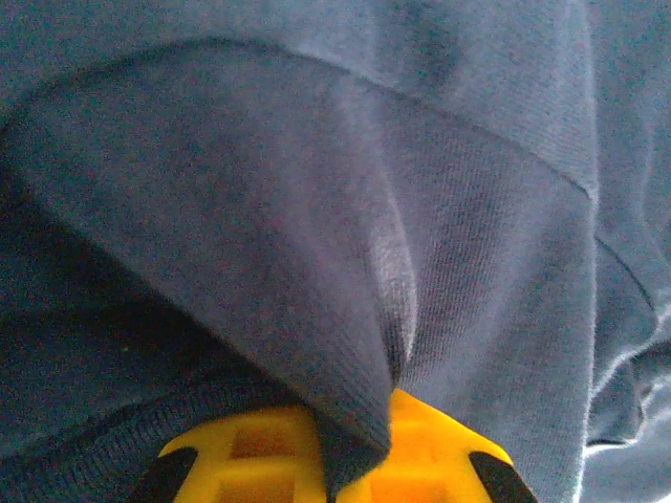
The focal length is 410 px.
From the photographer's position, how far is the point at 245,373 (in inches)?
2.88

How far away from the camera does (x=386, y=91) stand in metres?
0.076

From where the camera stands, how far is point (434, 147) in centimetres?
8.2

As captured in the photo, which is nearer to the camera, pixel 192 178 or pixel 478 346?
pixel 192 178

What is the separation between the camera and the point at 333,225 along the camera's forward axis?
0.069 meters

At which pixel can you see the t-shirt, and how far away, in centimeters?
(315,209), 6.7 centimeters

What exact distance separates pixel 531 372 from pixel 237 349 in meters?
0.073

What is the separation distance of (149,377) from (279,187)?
0.128ft

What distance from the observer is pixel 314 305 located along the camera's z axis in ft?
0.210

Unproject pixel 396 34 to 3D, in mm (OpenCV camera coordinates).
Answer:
(12, -40, 74)

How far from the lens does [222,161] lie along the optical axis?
2.49 inches

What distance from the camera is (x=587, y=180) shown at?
0.097m

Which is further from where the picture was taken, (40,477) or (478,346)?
(478,346)

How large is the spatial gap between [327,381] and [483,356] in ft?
0.161

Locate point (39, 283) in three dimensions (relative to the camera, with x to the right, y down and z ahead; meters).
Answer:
(-0.046, 0.005, 0.065)

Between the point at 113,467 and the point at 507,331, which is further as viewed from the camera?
the point at 507,331

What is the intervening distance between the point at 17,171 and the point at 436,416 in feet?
0.260

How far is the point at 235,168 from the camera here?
0.063m
